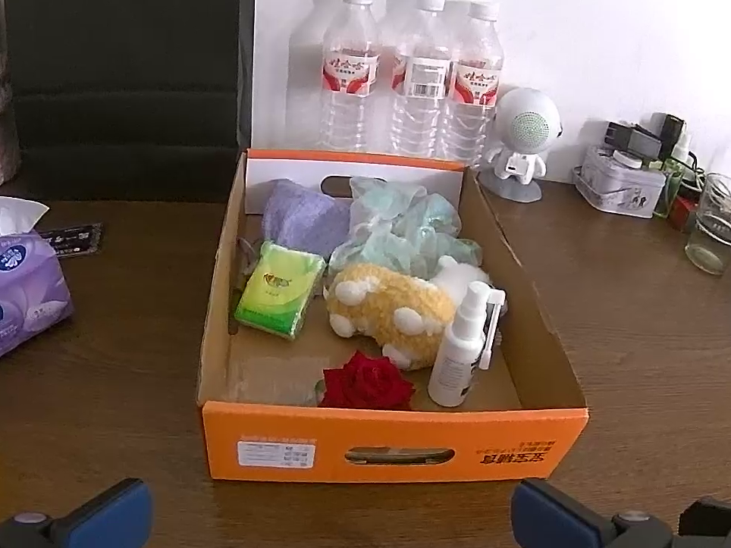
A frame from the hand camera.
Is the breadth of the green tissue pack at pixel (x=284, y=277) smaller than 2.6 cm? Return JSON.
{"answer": false}
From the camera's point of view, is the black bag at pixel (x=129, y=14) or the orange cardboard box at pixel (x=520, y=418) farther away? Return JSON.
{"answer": "black bag"}
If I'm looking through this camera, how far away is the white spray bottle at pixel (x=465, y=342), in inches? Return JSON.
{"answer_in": 14.3}
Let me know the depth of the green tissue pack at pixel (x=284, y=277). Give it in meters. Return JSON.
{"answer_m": 0.431}
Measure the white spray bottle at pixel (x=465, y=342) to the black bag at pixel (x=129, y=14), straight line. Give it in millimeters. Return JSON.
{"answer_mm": 430}
